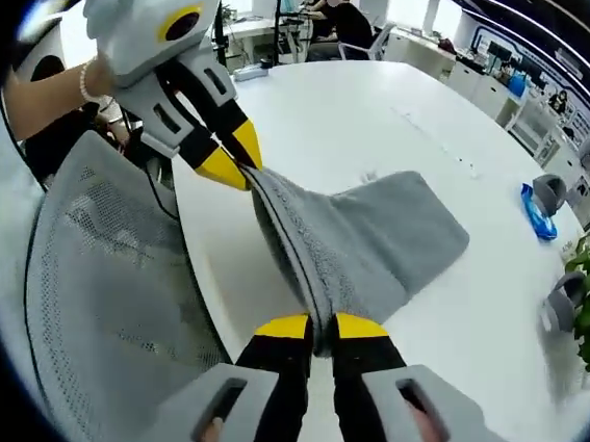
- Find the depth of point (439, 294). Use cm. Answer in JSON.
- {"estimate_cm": 24.4}
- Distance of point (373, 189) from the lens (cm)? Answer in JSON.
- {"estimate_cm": 32.6}
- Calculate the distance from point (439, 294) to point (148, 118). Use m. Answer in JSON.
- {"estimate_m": 0.368}
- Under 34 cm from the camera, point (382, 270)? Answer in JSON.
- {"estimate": true}
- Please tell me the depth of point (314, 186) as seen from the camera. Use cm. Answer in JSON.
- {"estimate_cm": 34.5}
